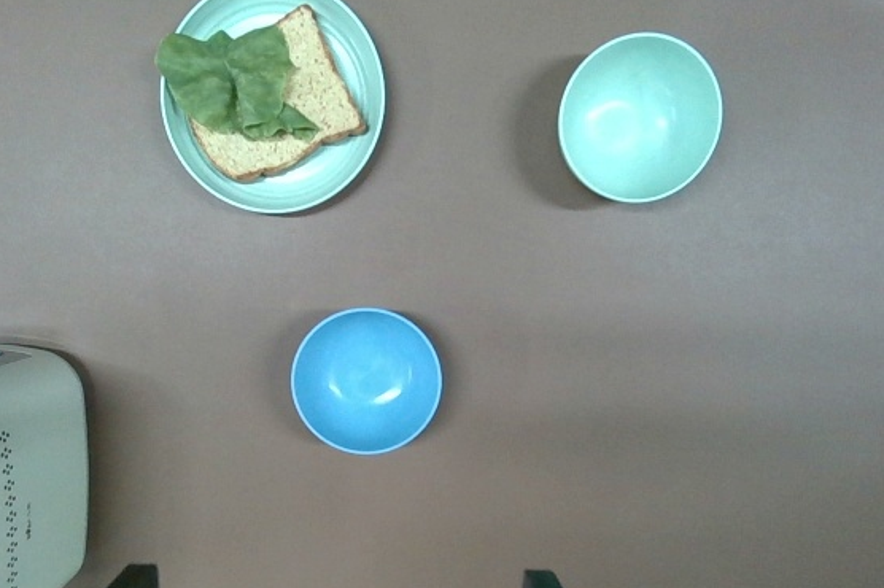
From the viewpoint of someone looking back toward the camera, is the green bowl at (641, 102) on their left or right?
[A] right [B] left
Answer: [B] left
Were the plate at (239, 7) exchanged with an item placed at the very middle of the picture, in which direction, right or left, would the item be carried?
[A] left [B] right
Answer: [A] left
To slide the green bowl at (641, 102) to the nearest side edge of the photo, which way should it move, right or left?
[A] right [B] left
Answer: [A] right
